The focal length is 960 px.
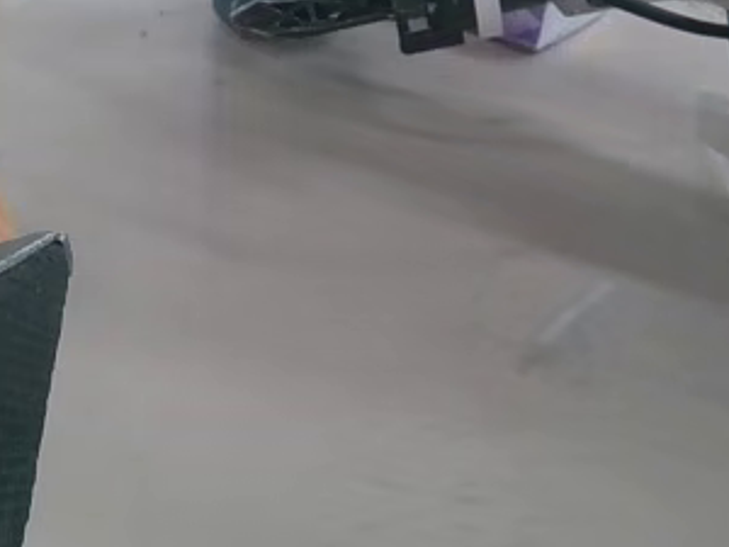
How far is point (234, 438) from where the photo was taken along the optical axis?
0.824 feet

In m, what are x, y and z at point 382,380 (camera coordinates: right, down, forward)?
(0.005, 0.030, 0.276)

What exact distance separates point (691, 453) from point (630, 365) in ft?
0.113

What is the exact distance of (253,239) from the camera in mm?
320

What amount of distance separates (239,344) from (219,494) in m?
0.054

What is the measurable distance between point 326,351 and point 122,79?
0.598 feet

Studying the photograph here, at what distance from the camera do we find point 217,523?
23.1 centimetres

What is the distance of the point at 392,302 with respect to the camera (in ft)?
0.999

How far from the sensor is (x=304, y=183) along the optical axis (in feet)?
1.155

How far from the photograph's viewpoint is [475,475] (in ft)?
0.832

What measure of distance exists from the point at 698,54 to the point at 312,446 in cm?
33.4

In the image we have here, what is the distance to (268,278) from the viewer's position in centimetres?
30.4

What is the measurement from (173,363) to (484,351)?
9.2 cm

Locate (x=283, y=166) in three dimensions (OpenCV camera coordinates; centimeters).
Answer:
(-3.1, -4.1, 36.0)

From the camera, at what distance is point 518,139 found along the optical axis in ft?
1.302

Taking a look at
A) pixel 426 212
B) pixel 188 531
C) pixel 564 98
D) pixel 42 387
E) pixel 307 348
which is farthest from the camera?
pixel 564 98

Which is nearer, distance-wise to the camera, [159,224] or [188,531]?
[188,531]

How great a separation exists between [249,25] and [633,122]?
0.560ft

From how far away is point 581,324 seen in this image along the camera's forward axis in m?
0.308

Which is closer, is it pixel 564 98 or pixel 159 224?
pixel 159 224

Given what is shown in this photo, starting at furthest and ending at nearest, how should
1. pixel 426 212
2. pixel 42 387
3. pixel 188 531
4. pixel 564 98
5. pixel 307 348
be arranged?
pixel 564 98 → pixel 426 212 → pixel 307 348 → pixel 188 531 → pixel 42 387

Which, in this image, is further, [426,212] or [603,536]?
[426,212]

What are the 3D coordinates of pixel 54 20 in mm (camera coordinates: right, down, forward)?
(-145, -119, 437)
